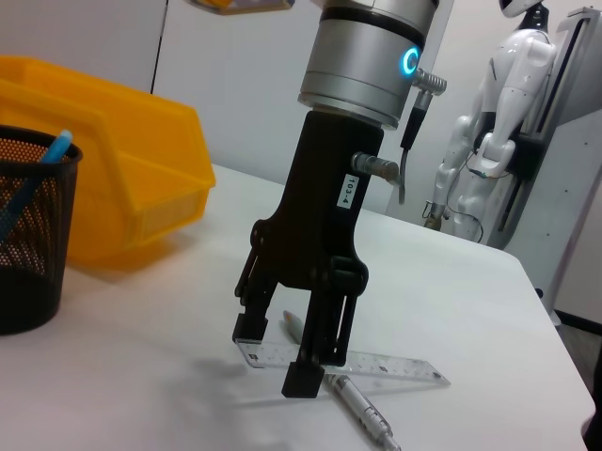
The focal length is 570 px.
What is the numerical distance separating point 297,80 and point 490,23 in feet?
5.746

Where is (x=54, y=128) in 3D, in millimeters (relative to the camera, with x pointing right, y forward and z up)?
(-170, 409, 71)

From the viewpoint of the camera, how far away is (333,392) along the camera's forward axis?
0.361m

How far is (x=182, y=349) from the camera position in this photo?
1.197 ft

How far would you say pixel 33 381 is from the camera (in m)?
0.301

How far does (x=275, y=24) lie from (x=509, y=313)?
52.6cm

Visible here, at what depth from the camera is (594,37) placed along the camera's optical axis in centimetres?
176.1

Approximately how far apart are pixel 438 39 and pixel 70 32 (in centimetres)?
49.0

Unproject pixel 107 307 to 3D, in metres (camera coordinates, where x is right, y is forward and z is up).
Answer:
(-0.127, 0.392, -0.055)

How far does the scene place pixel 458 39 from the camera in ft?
7.740

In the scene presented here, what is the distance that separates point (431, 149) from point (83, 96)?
6.969ft

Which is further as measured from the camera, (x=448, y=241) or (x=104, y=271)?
(x=448, y=241)

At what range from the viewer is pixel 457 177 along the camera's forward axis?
7.320ft

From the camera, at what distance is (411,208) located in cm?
258.1

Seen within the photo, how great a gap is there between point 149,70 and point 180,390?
26.26 inches

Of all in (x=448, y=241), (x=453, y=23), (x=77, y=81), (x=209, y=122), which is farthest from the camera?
(x=453, y=23)

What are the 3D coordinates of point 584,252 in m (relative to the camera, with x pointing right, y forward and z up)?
(1.334, 2.663, -0.113)

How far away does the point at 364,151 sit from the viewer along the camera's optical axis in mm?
281

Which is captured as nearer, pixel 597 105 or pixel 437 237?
pixel 437 237

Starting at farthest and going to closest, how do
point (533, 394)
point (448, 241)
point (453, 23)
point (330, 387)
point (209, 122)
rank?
point (453, 23), point (209, 122), point (448, 241), point (533, 394), point (330, 387)

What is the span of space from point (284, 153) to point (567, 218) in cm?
137.8

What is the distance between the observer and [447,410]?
37.5 centimetres

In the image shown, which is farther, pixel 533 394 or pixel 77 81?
pixel 77 81
